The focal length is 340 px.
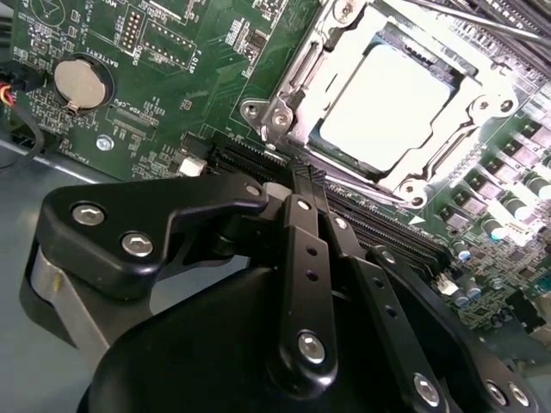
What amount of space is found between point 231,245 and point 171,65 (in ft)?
0.27

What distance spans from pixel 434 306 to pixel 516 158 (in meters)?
0.10

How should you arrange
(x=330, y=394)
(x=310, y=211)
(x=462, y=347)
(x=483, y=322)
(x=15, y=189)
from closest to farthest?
(x=330, y=394)
(x=462, y=347)
(x=310, y=211)
(x=15, y=189)
(x=483, y=322)

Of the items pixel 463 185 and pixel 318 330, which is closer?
pixel 318 330

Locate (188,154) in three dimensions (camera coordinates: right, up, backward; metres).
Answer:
(-0.035, 0.021, -0.142)

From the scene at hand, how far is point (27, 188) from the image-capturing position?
5.60 inches

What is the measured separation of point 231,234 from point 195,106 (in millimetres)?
69

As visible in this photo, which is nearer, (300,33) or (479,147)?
(300,33)

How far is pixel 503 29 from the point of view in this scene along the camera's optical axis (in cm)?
12.7

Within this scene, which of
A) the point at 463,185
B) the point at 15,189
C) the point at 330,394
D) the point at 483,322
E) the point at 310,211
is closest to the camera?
the point at 330,394

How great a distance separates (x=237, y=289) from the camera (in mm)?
78

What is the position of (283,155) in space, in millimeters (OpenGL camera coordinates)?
(4, 23, -157)

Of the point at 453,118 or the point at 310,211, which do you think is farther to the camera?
the point at 453,118

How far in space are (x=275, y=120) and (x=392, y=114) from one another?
1.89 inches

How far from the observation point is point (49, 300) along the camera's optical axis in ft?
0.25

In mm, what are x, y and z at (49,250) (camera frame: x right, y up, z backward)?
(-46, -9, -69)

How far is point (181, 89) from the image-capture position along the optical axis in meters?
0.14

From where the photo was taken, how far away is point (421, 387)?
64mm

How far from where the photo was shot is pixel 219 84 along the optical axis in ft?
0.47

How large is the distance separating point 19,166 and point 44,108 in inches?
1.17

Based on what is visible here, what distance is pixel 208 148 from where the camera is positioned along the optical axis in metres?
0.14

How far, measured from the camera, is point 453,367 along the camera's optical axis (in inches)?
3.35

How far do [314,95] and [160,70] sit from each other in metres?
0.06
